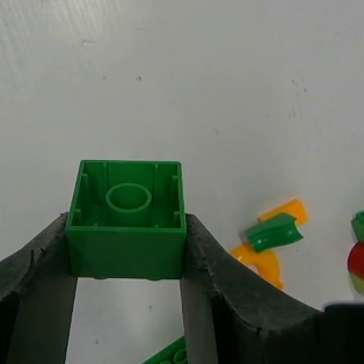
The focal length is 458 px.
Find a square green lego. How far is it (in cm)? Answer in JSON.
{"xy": [126, 222], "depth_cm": 12.8}
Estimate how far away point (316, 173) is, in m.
0.33
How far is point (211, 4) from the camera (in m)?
0.29
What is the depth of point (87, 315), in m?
0.31
